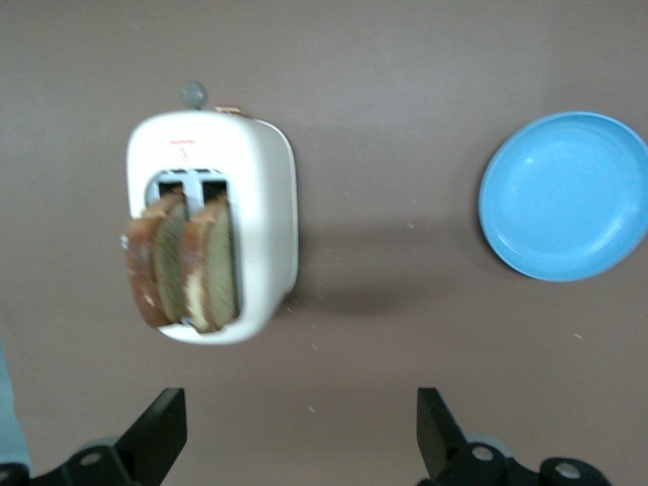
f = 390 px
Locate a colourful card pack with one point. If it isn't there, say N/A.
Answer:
N/A
Where along the depth axis is the spot at (x=433, y=352), counting from the camera?
Answer:
21.2 inches
Can you see a toaster? Yes or no?
Answer:
yes
Work out how far the spot at (x=489, y=152) is from the camera's viewpoint.
Answer:
18.7 inches
